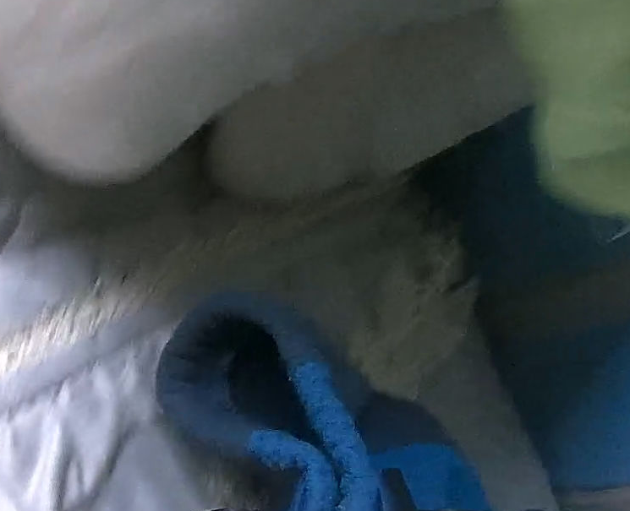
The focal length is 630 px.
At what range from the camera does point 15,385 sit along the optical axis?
0.680 ft

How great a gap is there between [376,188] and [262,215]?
0.10 m

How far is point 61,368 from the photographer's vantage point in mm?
223

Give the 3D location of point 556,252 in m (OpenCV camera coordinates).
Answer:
(0.189, -0.006, 0.473)

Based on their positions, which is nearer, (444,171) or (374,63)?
(374,63)

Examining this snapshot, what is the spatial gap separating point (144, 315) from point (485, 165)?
0.31 meters

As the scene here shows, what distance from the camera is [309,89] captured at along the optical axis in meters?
0.30

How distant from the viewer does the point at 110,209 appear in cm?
28.4

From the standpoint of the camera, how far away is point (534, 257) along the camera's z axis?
0.48 metres

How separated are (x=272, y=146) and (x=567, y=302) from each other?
286mm

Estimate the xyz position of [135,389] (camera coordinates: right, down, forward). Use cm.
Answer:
(-7.2, 5.2, 24.1)

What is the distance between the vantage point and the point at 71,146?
0.22 m

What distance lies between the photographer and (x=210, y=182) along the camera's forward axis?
34.0 centimetres

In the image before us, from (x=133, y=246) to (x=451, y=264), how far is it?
247 mm

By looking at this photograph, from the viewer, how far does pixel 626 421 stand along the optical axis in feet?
1.46

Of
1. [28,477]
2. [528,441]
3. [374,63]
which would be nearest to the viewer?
[28,477]

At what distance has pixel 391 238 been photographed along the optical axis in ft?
1.36

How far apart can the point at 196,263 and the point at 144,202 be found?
4.1cm

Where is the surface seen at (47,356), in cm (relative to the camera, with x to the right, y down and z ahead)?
(-10.2, 3.6, 22.2)

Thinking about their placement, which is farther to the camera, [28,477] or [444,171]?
[444,171]

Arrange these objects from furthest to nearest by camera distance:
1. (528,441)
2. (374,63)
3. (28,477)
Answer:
(528,441) > (374,63) > (28,477)

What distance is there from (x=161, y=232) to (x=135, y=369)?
0.254ft
